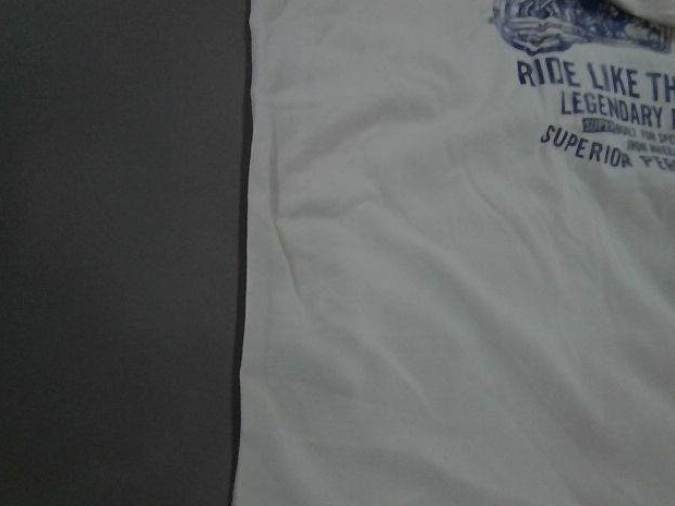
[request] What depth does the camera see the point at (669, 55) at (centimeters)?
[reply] about 28.4 centimeters
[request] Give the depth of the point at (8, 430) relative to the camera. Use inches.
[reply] about 7.3 inches
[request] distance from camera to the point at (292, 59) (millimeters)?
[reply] about 238 millimeters
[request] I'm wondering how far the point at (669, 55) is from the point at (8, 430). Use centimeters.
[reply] about 36.8 centimeters
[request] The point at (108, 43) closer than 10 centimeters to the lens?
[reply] no
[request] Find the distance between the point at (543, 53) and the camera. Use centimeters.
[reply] about 26.5 centimeters
